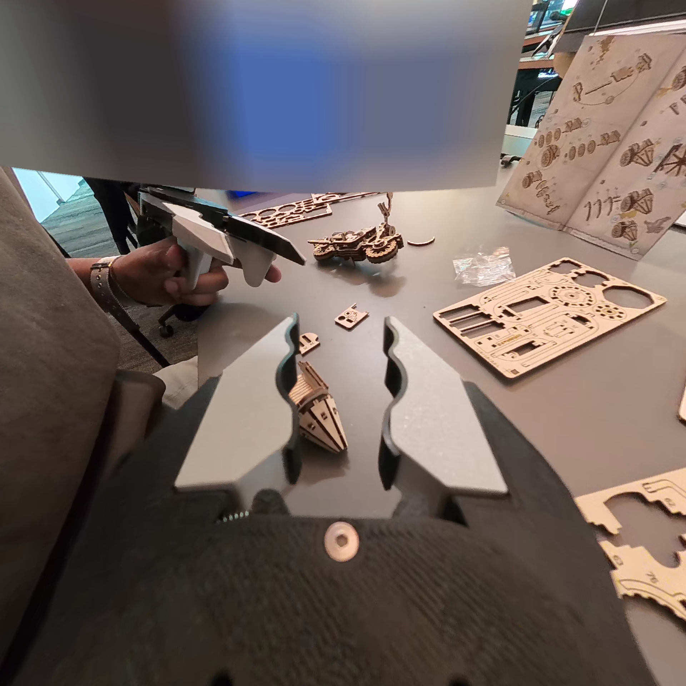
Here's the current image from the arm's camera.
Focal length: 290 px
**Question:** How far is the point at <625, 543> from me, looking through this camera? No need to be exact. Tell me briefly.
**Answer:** Roughly 14 centimetres.

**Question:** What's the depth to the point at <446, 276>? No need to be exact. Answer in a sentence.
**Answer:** The depth is 31 centimetres.

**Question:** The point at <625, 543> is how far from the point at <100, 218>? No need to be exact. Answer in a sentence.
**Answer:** It's about 454 centimetres.

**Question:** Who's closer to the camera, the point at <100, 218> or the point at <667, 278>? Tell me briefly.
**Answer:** Looks like the point at <667, 278>.

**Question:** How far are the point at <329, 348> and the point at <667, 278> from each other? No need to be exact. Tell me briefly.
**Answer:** Close to 31 centimetres.

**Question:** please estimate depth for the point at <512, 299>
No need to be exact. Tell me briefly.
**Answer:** Maybe 26 centimetres.

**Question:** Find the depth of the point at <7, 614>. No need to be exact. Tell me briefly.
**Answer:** 14 centimetres, roughly.

